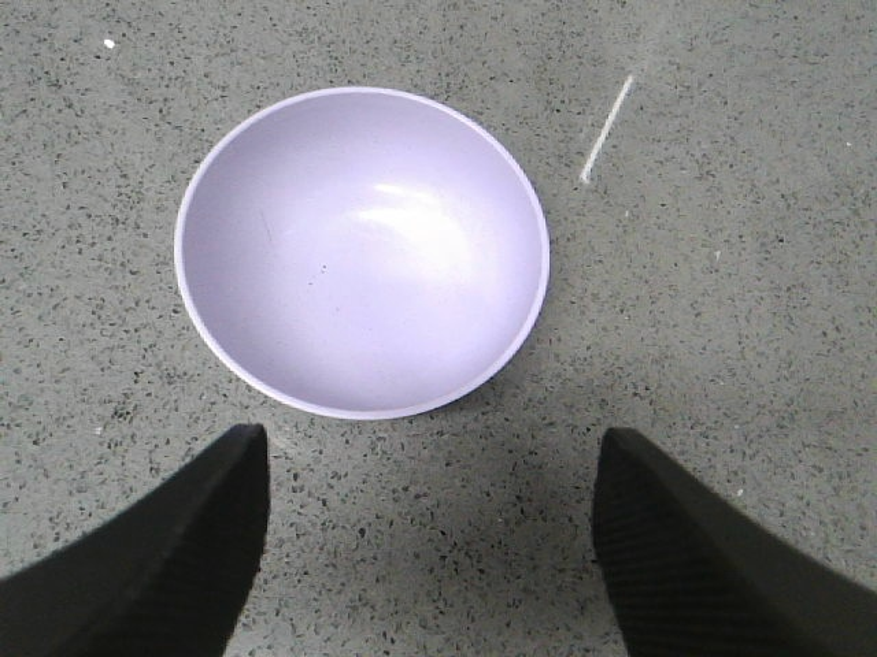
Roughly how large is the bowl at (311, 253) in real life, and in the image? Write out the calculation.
Real size ≈ 13.1 cm
Edges: (176, 253), (547, 253)
Size in the image = 547 − 176 = 371 px
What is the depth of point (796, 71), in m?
0.386
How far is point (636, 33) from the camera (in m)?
0.383
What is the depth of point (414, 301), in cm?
28.9
